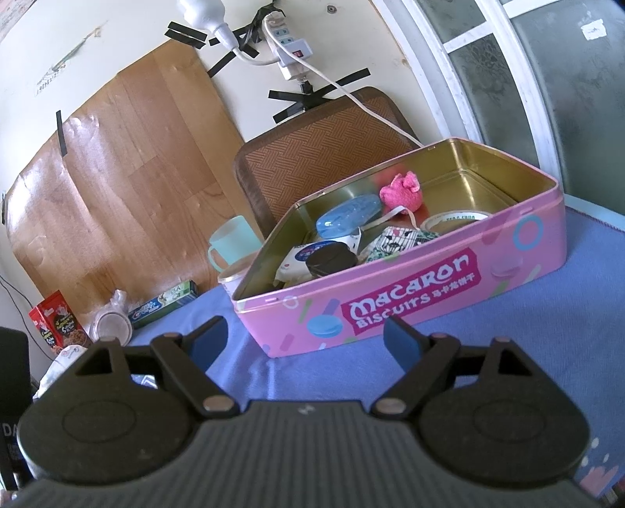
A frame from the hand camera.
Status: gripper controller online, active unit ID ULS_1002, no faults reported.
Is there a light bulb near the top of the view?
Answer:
Yes, there is a white light bulb near the top.
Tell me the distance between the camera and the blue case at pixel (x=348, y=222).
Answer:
roughly 37.8cm
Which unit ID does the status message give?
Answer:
The status message gives the unit ID ULS_1002.
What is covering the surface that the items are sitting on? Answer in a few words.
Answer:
A blue cloth
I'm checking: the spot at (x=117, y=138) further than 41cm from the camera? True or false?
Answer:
true
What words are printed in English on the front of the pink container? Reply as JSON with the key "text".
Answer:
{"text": "Macaron Biscuits"}
